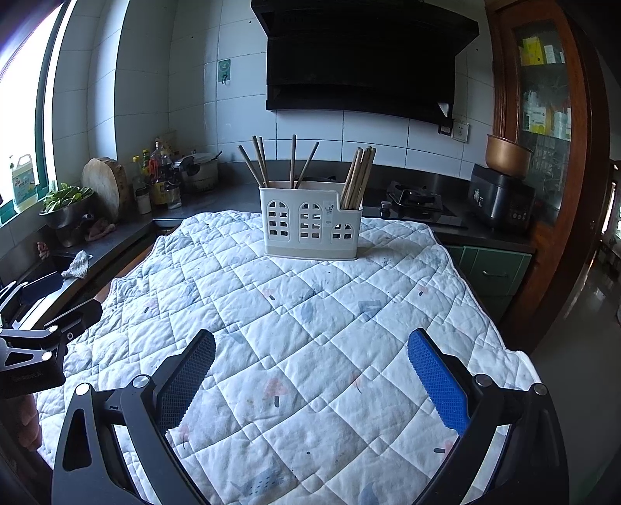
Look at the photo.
Does the black cooker near (501, 200) lie beyond 40 cm of the camera? Answer yes or no. -> Yes
Estimate how far from the lens the gas hob near (415, 200) is. Measure in centimeters. No need to be exact. Number only. -> 87
How far would I have to move to get from the gas hob near (415, 200) to the point at (325, 359) in a straight line? Measure in centimeters. No need to be exact. Number only. -> 81
